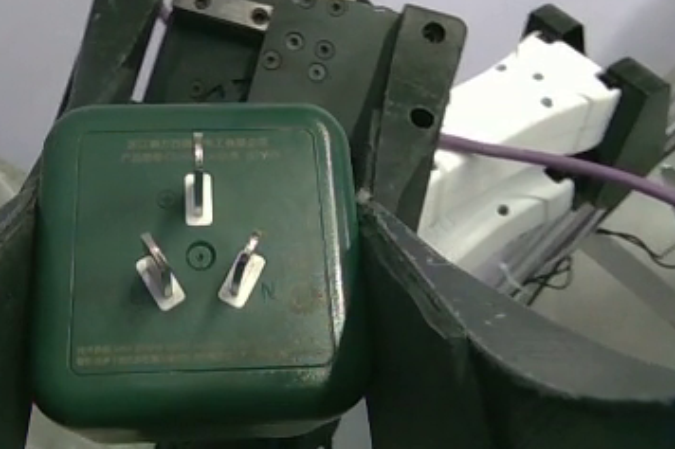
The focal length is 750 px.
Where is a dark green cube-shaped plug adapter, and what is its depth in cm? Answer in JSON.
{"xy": [200, 300], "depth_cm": 11.5}
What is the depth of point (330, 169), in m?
0.13
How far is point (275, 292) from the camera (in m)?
0.12
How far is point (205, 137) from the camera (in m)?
0.13
